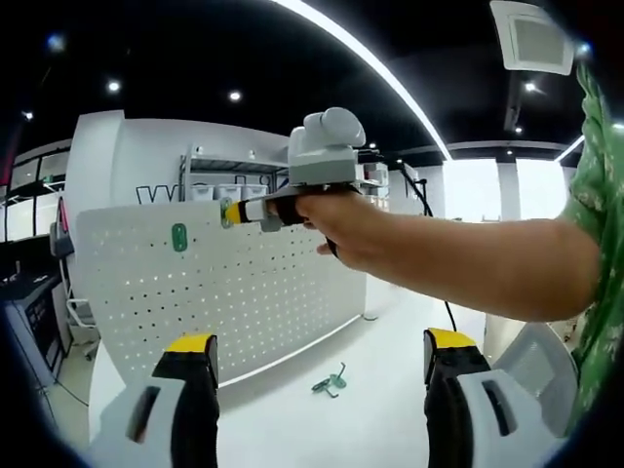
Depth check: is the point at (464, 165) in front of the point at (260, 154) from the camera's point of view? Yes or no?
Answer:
No
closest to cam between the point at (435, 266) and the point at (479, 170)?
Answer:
The point at (435, 266), by the look of it.
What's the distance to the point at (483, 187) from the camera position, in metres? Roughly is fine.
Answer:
It's roughly 4.2 m from the lens.
